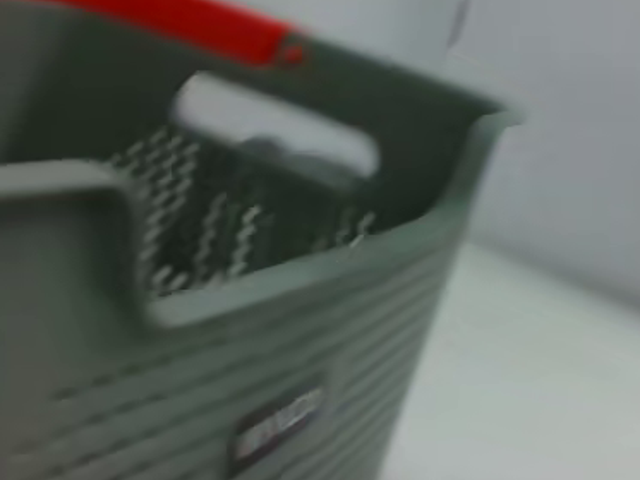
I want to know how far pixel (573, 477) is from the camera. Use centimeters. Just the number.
55.3
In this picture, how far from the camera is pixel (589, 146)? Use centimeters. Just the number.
90.8
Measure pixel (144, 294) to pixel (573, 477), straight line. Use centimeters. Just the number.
38.5
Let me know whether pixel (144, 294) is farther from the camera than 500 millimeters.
no
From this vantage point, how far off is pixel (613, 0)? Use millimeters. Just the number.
881
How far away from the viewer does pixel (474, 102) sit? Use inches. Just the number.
17.8
